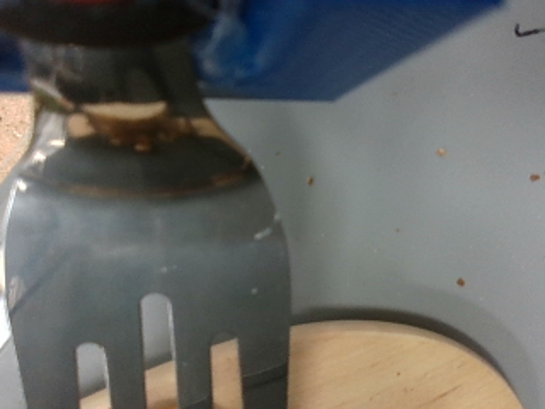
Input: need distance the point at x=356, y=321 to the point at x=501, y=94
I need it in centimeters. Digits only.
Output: 7.9
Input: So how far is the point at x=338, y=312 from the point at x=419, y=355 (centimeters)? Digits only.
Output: 2.6
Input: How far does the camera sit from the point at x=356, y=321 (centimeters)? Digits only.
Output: 14.6
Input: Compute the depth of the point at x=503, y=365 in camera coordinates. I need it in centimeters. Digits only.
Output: 16.7
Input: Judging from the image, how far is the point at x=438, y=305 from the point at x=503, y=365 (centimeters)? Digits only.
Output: 3.1
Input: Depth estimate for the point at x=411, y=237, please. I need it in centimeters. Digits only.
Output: 15.7
